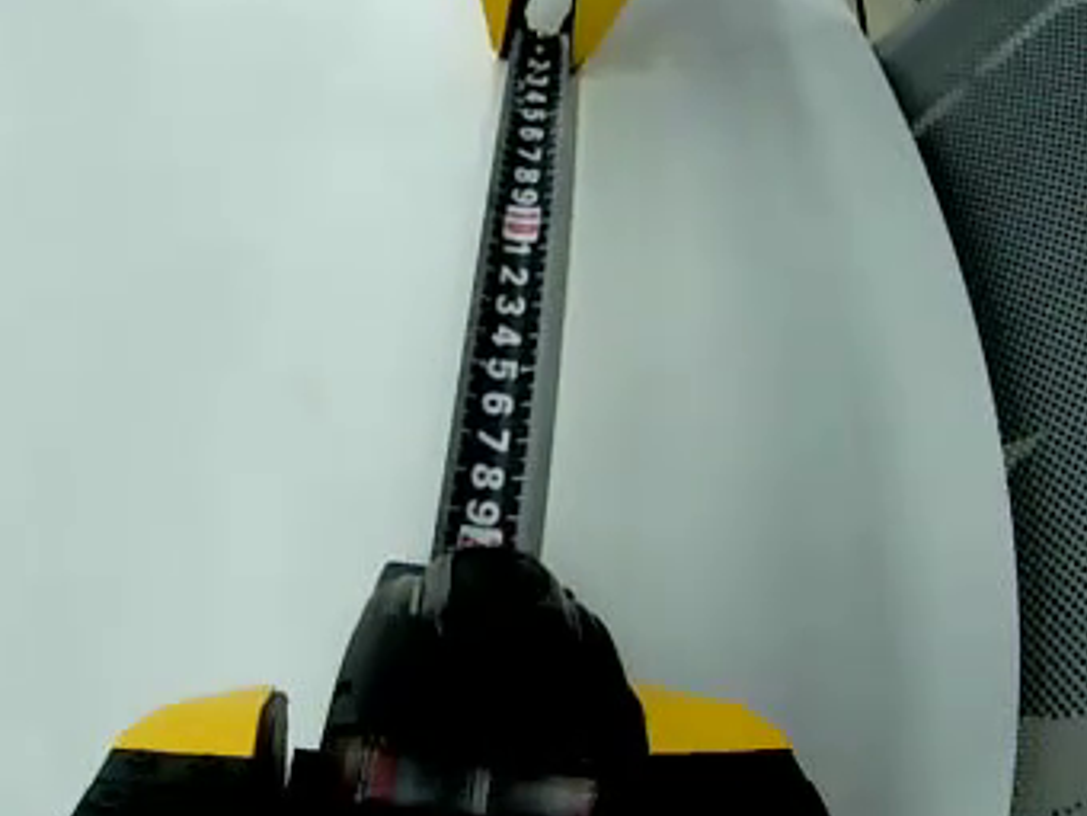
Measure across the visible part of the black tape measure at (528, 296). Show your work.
Real size ≈ 2.6 cm
Edges: (476, 290), (561, 301)
Apparent size = √((561 − 476)² + (301 − 290)²) = 86 px
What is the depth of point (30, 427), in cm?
18.3
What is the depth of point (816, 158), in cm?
24.7
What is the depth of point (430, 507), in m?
0.18
